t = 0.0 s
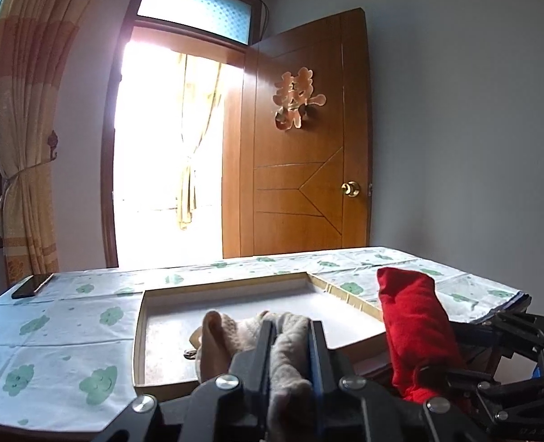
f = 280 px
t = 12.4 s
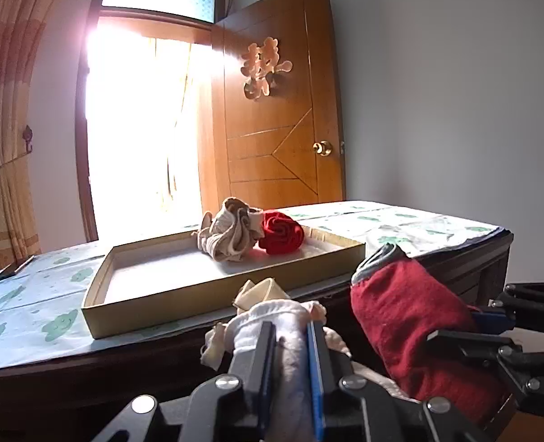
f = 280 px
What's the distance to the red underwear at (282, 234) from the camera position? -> It's 0.385 m away.
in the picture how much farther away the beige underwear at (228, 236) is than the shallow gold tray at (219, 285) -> The gap is 0.123 m.
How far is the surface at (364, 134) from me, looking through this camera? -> 1.112 m from the camera.
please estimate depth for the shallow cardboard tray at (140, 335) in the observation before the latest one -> That's 0.288 m.
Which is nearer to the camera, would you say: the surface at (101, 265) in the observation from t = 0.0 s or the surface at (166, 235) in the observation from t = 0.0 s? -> The surface at (101, 265) in the observation from t = 0.0 s is nearer.
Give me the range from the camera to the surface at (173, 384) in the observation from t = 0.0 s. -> I'd say 0.179 m.
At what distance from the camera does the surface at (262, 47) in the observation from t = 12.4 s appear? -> That's 1.252 m.
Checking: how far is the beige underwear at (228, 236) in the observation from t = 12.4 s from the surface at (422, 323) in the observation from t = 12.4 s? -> Approximately 0.253 m.
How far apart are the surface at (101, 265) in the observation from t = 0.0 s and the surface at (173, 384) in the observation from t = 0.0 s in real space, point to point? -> Around 1.163 m.
